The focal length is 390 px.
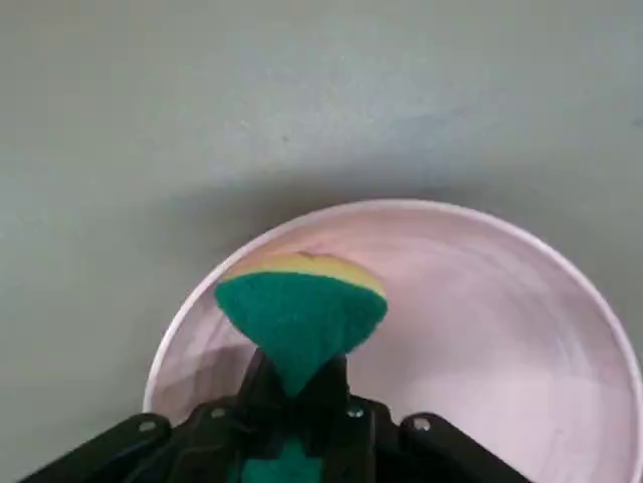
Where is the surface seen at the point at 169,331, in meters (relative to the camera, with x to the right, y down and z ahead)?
(-0.060, 0.033, 0.150)

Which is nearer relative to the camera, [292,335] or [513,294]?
[292,335]

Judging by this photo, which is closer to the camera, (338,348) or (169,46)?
(338,348)

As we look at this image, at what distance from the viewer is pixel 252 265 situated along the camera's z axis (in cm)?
14.0

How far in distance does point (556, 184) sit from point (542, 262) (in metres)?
0.04

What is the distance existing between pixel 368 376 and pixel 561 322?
8.2 centimetres

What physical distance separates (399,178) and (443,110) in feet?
0.10

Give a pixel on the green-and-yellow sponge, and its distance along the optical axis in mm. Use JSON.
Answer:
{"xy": [305, 306], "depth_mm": 131}

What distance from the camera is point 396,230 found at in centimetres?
15.1

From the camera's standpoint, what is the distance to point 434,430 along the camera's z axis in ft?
0.32

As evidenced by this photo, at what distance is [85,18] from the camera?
0.491 feet

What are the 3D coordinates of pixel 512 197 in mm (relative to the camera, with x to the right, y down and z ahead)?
(77, -20, 158)

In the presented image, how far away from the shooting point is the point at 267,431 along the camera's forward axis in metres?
0.10

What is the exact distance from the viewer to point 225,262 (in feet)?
0.47

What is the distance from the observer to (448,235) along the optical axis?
150mm

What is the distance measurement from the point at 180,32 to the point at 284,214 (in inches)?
3.20

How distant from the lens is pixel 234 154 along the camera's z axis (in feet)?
0.52
